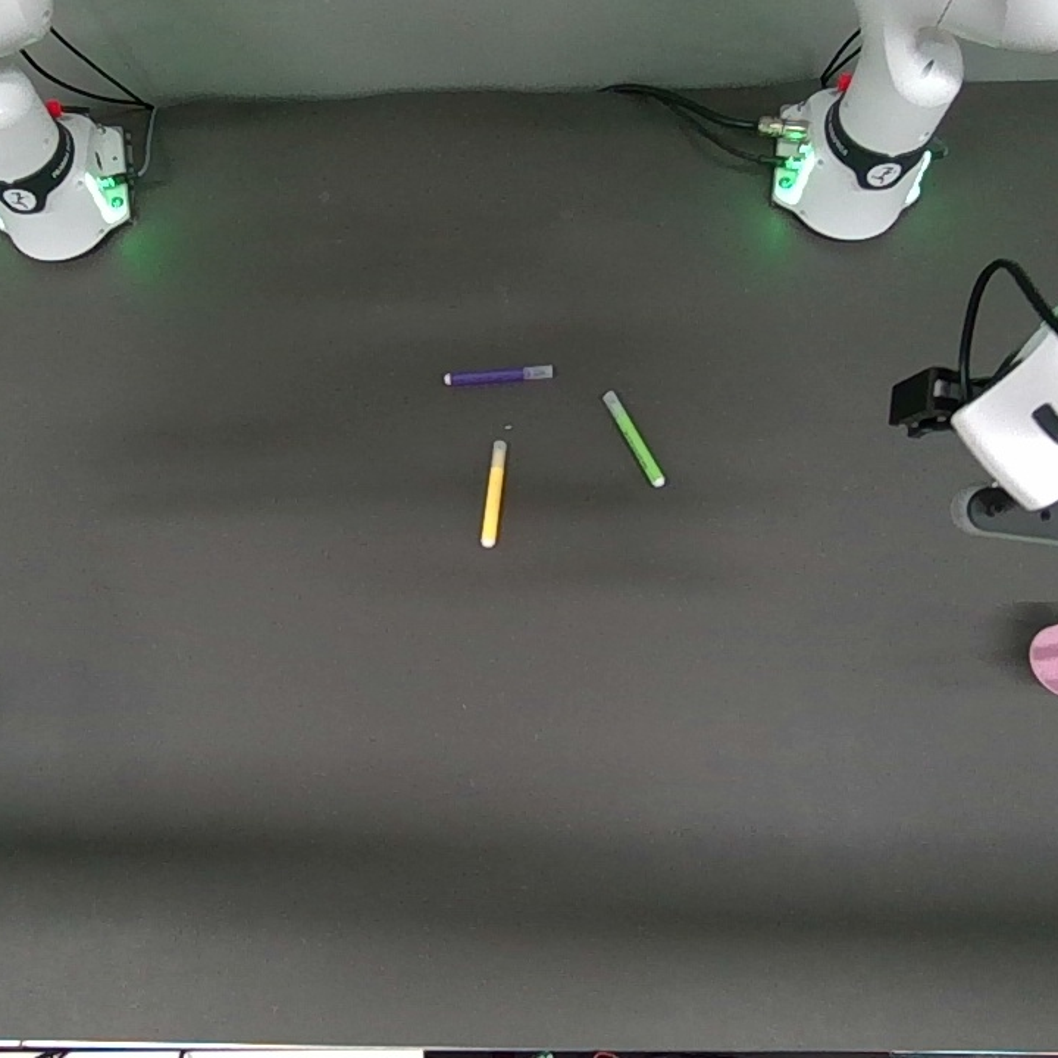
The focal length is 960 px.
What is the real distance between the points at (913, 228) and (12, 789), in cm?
127.2
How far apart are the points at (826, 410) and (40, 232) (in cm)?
100.0
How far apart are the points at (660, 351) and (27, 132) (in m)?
0.79
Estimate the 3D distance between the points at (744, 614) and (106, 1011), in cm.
77.9
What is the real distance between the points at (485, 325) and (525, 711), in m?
0.48
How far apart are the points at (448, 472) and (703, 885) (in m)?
0.53
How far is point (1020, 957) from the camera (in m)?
0.93
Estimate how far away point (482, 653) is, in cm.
106.2
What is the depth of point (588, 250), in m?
1.24
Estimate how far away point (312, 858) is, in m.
0.99
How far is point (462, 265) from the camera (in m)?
1.23
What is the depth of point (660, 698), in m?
1.03
